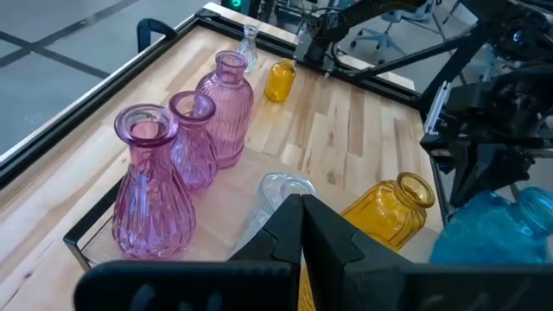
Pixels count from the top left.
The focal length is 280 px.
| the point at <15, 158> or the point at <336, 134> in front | The point at <15, 158> |
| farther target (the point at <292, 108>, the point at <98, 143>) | The point at <292, 108> |
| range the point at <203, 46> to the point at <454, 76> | 702 millimetres |
